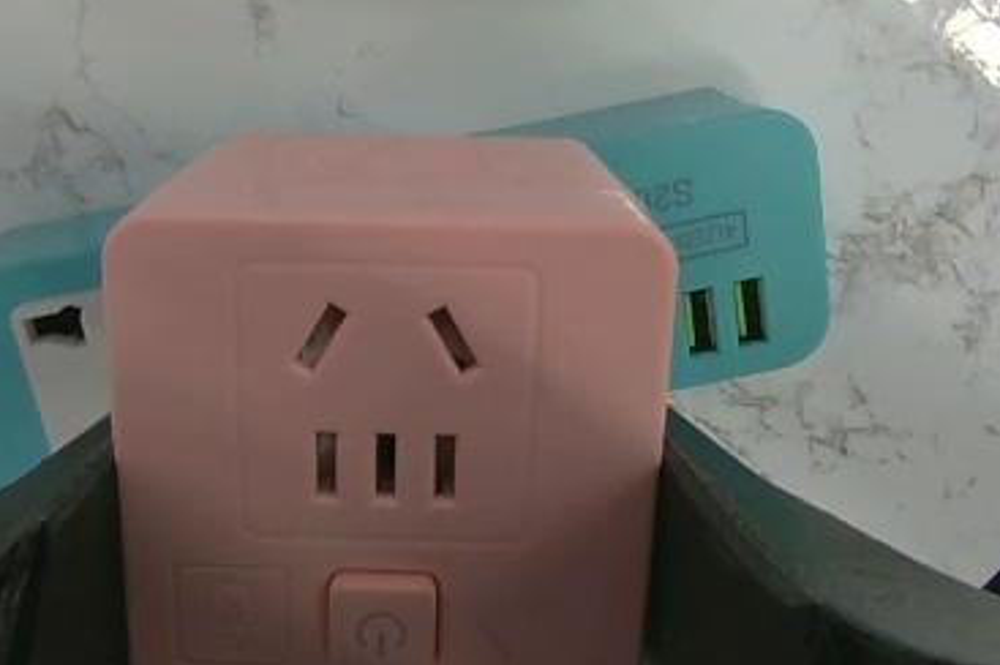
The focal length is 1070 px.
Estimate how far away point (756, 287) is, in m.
0.192
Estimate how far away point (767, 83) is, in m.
0.213
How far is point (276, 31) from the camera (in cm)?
20.4
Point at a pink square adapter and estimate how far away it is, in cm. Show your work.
Location: (393, 347)
Edge pixels: (116, 416), (661, 431)
Size in the image = sqrt((661 - 116)**2 + (431 - 416)**2) = 545 px
Physical size ~ 5.7 cm
Depth = focal length * physical size / size in the image = 1070 * 5.7 / 545 = 11.2 cm
